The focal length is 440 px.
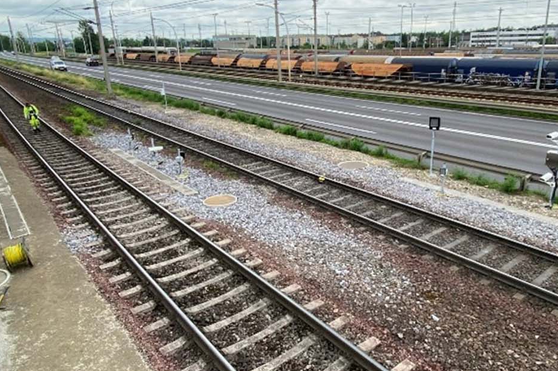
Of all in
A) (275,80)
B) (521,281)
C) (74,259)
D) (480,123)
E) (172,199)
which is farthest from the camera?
(275,80)

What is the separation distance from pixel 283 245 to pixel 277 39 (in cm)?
3406

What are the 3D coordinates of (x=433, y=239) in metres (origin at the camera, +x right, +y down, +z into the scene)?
(3.32, 1.15, 9.15)

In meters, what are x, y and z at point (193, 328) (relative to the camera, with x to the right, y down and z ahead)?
(-1.17, 1.98, 6.29)

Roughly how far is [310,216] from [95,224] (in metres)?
4.92

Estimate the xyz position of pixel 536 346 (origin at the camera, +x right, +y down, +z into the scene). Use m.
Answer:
(3.56, 2.23, 5.72)

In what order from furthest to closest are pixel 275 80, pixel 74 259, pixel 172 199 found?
pixel 275 80, pixel 172 199, pixel 74 259

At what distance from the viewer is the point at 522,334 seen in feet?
19.6

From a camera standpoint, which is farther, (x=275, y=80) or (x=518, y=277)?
(x=275, y=80)

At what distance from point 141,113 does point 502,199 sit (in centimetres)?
2305

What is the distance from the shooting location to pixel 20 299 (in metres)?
7.83

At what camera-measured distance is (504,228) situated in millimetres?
9617

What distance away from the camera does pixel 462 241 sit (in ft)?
29.3

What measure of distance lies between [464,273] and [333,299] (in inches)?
99.6

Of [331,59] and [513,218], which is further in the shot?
[331,59]

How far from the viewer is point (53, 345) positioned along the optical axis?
6539 mm

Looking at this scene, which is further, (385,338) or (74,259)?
(74,259)

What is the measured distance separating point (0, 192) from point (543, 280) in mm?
14165

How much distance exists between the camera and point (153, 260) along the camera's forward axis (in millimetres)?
8834

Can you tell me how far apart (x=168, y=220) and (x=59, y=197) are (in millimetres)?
4249

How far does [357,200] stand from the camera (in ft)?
38.8

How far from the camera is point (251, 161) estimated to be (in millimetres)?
16175

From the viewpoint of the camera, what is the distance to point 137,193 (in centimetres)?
1257
